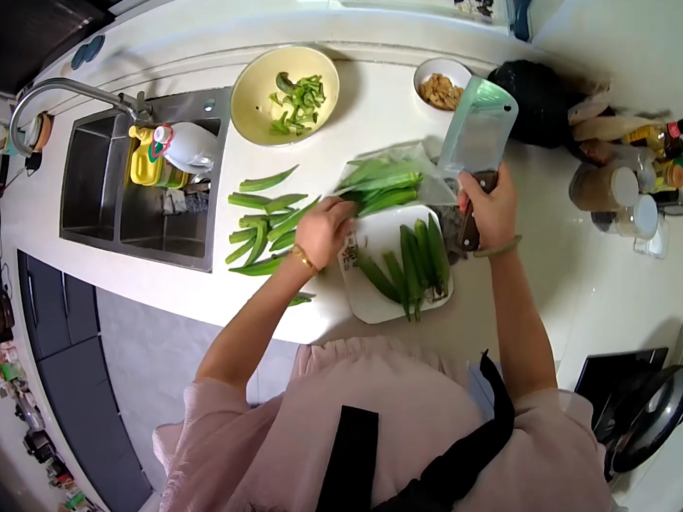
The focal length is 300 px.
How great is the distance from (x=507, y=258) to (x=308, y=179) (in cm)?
38.4

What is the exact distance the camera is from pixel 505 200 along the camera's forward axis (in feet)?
1.02

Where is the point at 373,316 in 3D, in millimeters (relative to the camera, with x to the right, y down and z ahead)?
(57, 109, 521)

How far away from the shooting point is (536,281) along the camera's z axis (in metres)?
0.51

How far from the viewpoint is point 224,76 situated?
544mm

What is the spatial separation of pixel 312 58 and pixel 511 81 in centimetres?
38.9

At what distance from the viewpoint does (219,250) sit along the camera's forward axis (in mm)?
597

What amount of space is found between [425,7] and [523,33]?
0.17 m

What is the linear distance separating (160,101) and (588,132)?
3.250ft

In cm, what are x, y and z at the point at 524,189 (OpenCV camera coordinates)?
(35.3, -13.0, 48.6)

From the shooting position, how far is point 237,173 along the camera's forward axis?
566 mm

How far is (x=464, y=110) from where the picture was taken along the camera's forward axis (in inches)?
13.46

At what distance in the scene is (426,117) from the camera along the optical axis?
20.00 inches

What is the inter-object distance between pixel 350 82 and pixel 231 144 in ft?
0.90

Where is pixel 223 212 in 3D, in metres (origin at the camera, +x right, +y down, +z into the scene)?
(-0.252, -0.089, 0.588)

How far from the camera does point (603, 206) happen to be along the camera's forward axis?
405 millimetres

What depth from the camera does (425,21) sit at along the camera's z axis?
0.37 m

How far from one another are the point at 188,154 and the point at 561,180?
2.660ft
